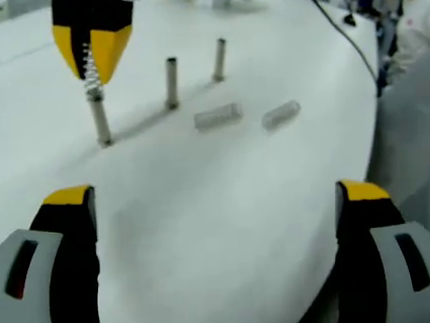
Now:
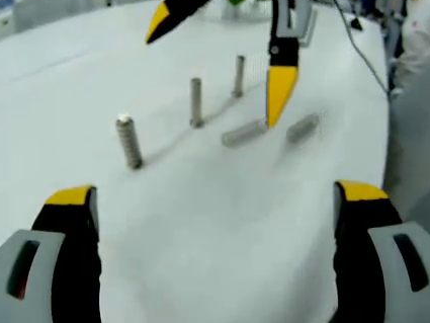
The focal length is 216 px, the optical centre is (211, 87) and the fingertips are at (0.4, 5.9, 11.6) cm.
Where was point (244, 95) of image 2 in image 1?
[225, 80]
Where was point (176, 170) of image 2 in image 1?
[146, 149]
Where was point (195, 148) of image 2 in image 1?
[168, 128]
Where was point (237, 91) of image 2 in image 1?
[217, 75]
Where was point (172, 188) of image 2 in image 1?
[140, 166]
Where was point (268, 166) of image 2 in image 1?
[244, 151]
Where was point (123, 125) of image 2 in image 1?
[94, 99]
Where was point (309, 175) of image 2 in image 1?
[288, 163]
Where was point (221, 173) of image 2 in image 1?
[191, 154]
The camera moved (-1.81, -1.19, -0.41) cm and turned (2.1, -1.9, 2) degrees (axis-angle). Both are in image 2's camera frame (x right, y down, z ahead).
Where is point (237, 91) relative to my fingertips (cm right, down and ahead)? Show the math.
Match in image 1: (217, 75)
Lens distortion: small
Corrected for the turn = (217, 75) rotated by (-2.1, 1.9, -2) degrees = (224, 83)
Disparity in x = 224 − 237 = -13 px
Pixels from centre = 224 − 211 = 13 px
Depth = (focal length × move right − pixels from centre × move ahead) / disparity = (216 × (-1.81) − 13 × (-0.41)) / (-13) = (-390.96 − (-5.33)) / (-13) = -385.63 / (-13) = 29.7 cm
Right of the camera = (x − centre x) × depth / focal length = (237 − 211) × 29.7 / 216 = 3.6 cm
Down from the camera = (y − centre y) × depth / focal length = (91 − 87) × 29.7 / 216 = 0.5 cm
From the fingertips = (right, down, depth) − fingertips = (3.6, 0.5, 29.7) − (0.4, 5.9, 11.6) = (3.2, -5.4, 18.1) cm
Between the fingers? no
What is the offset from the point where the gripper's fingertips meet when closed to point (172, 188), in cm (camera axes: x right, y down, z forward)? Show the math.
Match in image 1: (140, 166)
Lens distortion: too large to triangulate
Depth by eye ≈ 16.9 cm
Right of the camera ≈ -3.4 cm
Down from the camera ≈ 8.8 cm
From the fingertips = (right, down, depth) − fingertips = (-3.4, 8.8, 16.9) − (0.4, 5.9, 11.6) = (-3.8, 2.9, 5.3) cm
Between the fingers? no
